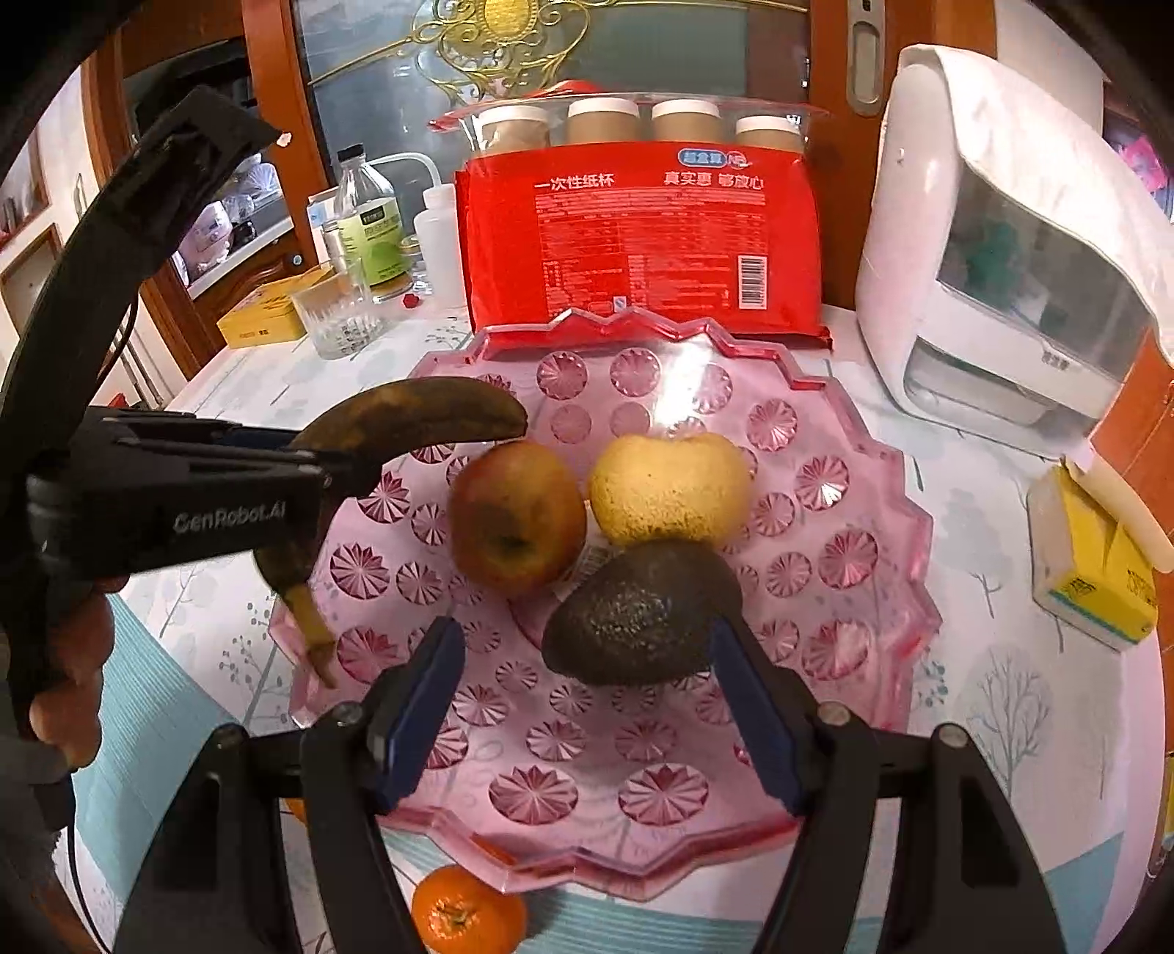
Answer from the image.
If a robot sorting these two by position mixed up its rule and ordered them left-to-right instead of right-to-left, which comes first, the banana or the avocado?
The banana.
The banana would end up on which side, left or right, if the picture were turned through 360°?
Left.
Turn the image upside down: which of the avocado or the banana would now appear higher?
The avocado.
Between saying the yellow box at [263, 316] is on the photo's right and saying it is on the photo's left, which is the mistake, the first or the second?
The first.
